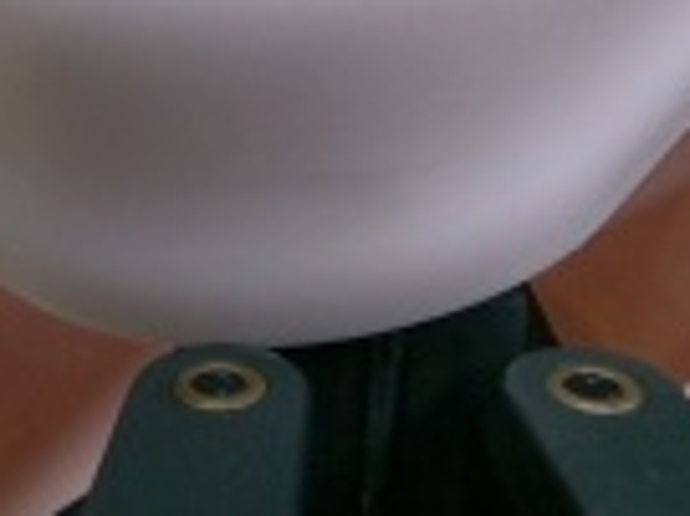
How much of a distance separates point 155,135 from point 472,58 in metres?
0.022

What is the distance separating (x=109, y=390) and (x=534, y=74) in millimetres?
222

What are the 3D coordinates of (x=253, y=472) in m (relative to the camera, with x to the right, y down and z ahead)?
(-0.006, 0.012, 0.065)

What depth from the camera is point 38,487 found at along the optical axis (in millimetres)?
266

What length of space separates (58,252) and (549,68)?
0.127 ft

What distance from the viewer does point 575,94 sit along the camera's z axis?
0.277ft

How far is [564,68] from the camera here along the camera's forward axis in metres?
0.083

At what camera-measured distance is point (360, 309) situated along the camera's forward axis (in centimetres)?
8.1

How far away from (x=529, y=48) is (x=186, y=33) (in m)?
0.025

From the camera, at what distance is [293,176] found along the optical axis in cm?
7.6

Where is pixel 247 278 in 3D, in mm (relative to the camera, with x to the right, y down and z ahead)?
(-7, 1, 79)

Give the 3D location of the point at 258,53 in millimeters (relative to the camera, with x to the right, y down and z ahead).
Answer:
(-6, -13, 71)

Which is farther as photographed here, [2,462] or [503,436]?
[2,462]

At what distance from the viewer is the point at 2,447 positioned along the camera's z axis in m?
0.269

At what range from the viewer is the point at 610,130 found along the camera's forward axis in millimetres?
88

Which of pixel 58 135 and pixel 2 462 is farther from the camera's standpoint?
pixel 2 462

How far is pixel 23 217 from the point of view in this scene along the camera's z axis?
8.3 cm

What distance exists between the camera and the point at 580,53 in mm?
84
